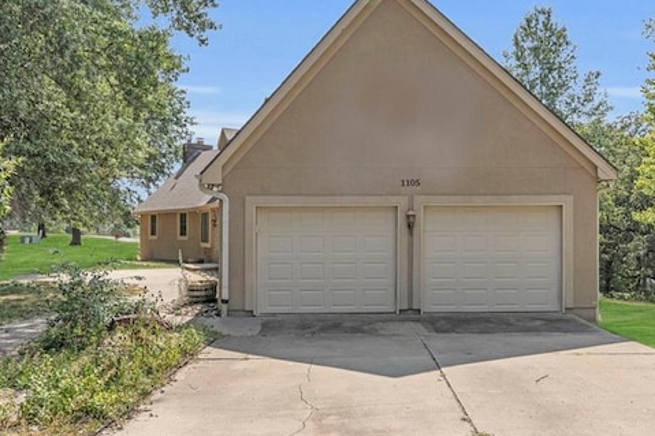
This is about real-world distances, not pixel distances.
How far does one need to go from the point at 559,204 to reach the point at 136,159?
9.89 metres

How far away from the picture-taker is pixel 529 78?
30.1m

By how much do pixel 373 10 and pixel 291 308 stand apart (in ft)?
19.7

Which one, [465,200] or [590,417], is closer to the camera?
[590,417]

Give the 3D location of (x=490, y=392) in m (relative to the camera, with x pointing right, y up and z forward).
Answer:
(1.79, -1.92, 6.15)

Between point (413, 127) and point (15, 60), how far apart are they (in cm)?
705

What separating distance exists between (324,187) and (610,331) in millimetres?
5816

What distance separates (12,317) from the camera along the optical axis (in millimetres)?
11641

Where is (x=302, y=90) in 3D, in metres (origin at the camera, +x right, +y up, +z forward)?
(-0.46, 2.44, 10.88)

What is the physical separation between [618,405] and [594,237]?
5673 millimetres

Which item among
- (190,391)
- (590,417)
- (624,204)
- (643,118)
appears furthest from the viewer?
(624,204)

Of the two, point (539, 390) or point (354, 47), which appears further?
point (354, 47)

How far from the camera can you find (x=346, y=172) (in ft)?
35.8

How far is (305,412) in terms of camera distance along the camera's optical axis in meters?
5.72

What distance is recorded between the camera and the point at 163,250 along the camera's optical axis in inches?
1091

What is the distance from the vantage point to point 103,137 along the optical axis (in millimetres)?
12082

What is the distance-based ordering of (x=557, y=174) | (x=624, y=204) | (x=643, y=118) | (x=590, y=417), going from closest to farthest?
1. (x=590, y=417)
2. (x=557, y=174)
3. (x=643, y=118)
4. (x=624, y=204)

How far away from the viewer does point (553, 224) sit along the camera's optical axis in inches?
428

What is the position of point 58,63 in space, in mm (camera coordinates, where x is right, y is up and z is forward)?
(-4714, 2721, 10273)

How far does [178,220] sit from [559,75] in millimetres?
21372

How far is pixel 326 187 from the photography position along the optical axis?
35.9 feet

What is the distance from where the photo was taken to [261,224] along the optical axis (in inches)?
436

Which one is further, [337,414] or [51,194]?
[51,194]
